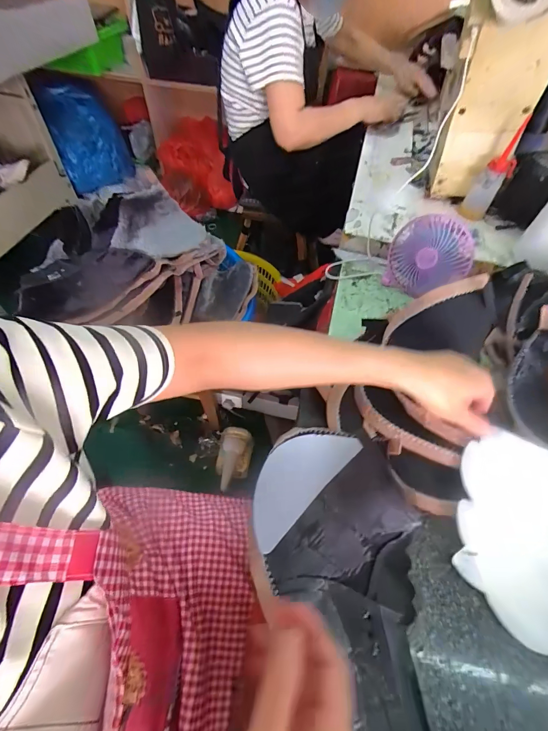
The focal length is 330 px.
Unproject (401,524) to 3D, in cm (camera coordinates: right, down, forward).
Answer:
(12.2, 15.1, 31.9)

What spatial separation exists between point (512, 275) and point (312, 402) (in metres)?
0.431

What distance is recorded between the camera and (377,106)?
87.7cm

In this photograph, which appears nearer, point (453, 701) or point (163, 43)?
point (453, 701)

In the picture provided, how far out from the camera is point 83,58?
1.075 meters

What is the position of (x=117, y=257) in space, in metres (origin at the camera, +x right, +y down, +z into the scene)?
(-0.292, -0.202, 0.622)

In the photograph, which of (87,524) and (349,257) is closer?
(87,524)

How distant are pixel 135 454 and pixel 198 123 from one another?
55.89 inches

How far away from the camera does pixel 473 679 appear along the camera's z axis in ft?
0.978

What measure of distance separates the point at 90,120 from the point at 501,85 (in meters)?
1.492

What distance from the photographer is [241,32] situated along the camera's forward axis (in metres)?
0.733

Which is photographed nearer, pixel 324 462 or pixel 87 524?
pixel 87 524

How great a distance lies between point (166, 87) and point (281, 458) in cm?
152.8

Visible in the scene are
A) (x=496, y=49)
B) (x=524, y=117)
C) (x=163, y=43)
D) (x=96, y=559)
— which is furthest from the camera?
(x=163, y=43)

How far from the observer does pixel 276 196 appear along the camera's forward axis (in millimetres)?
1187

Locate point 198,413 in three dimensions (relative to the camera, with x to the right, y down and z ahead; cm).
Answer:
(-26.8, 17.1, 119.0)

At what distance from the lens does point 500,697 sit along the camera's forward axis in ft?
0.963

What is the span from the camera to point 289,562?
33.2 cm

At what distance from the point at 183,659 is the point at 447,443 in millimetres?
379

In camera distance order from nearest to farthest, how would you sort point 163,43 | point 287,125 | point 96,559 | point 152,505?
point 96,559 → point 152,505 → point 287,125 → point 163,43

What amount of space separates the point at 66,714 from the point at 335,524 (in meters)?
0.240

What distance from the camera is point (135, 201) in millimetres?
612

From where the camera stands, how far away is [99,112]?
1395mm
